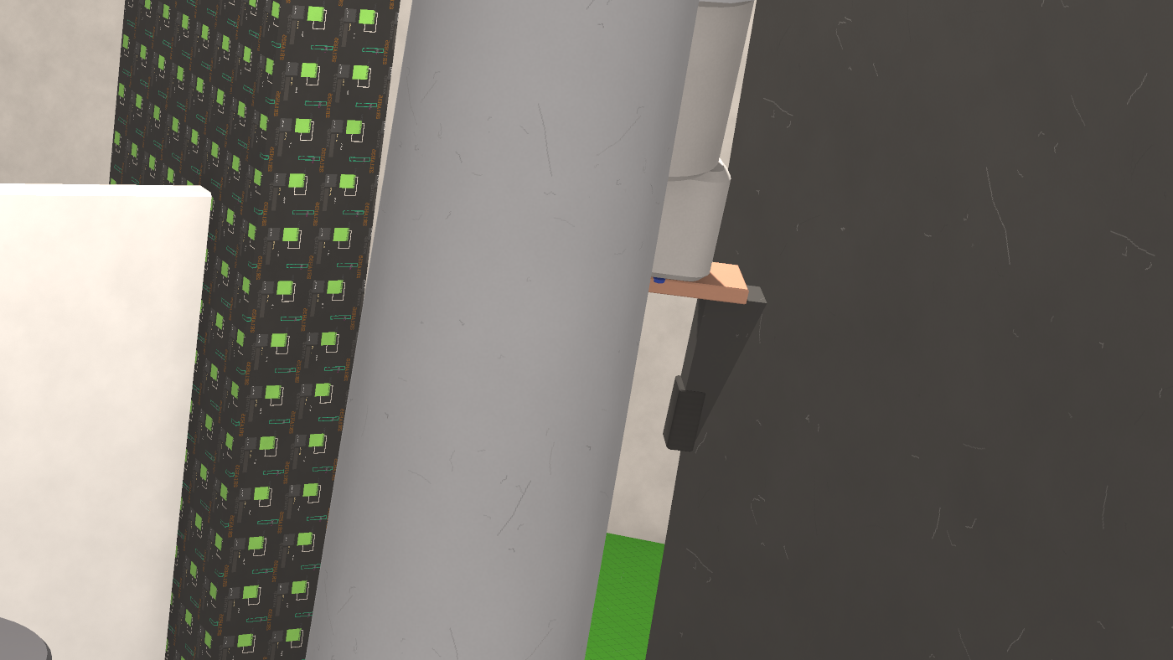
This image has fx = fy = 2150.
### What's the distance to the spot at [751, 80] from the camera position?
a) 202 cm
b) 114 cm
b

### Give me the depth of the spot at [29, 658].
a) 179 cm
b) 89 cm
b

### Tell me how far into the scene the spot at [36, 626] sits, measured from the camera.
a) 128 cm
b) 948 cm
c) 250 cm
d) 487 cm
c

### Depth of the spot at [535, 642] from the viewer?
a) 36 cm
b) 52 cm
b

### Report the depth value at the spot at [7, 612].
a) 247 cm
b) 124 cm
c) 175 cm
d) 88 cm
a

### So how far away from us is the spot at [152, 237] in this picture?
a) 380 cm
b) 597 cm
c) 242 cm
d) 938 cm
c

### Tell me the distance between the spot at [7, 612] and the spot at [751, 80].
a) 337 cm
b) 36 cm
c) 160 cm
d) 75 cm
c

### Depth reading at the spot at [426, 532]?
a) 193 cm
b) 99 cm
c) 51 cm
c

